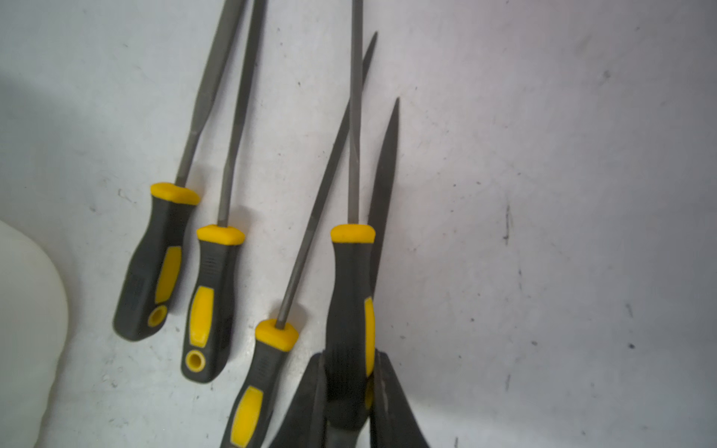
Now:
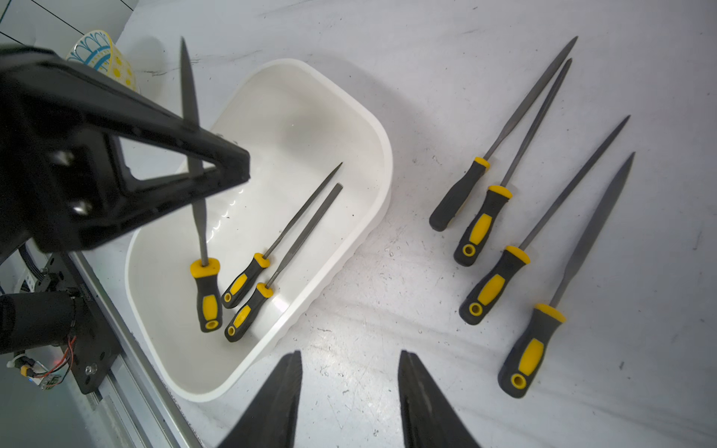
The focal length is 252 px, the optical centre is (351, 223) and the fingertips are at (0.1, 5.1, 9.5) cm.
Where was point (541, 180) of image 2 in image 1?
[286, 185]
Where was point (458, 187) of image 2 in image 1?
[139, 258]
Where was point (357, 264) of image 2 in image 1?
[72, 417]
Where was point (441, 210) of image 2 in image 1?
[124, 311]
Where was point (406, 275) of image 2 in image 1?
[148, 410]
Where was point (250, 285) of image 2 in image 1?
out of view
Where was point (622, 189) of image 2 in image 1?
[395, 168]
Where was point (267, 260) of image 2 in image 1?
out of view
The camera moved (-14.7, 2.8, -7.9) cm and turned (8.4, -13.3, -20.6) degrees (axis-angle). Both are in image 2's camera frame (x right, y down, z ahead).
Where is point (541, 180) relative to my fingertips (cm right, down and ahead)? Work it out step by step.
In image 1: (286, 185)
Lens distortion: small
Corrected for the turn = (286, 185) rotated by (-8.4, 13.3, 20.6) degrees = (355, 213)
Parallax in x = 355 − 541 = -186 px
Pixels from centre = 355 − 351 = 4 px
Depth = (focal length × move right − pixels from centre × move ahead) ÷ parallax = (252 × (-14.7) − 4 × (-7.9)) ÷ (-186) = (-3704.4 − (-31.6)) ÷ (-186) = -3672.8 ÷ (-186) = 19.7 cm
Right of the camera ≈ 15.0 cm
Down from the camera ≈ -3.2 cm
From the fingertips = (right, down, depth) − fingertips = (15.0, -3.2, 19.7) − (0.1, 5.1, 9.5) = (14.9, -8.3, 10.2) cm
Between the fingers? no
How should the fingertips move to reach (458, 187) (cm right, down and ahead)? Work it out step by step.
In image 1: (139, 258)
Lens distortion: small
Corrected for the turn = (139, 258) rotated by (-8.4, 13.3, 20.6) degrees = (217, 230)
Parallax in x = 217 − 458 = -241 px
Pixels from centre = 217 − 351 = -134 px
Depth = (focal length × move right − pixels from centre × move ahead) ÷ parallax = (252 × (-14.7) − (-134) × (-7.9)) ÷ (-241) = (-3704.4 − 1058.6) ÷ (-241) = -4763 ÷ (-241) = 19.8 cm
Right of the camera ≈ 8.4 cm
Down from the camera ≈ -2.6 cm
From the fingertips = (right, down, depth) − fingertips = (8.4, -2.6, 19.8) − (0.1, 5.1, 9.5) = (8.3, -7.7, 10.3) cm
Between the fingers? no
